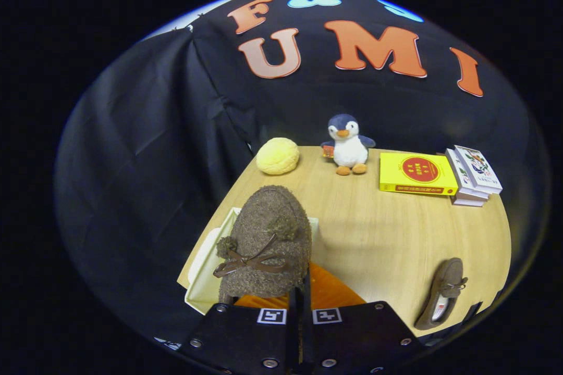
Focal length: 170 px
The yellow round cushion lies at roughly 58.6 cm from the camera.
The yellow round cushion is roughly 15.6 cm across.
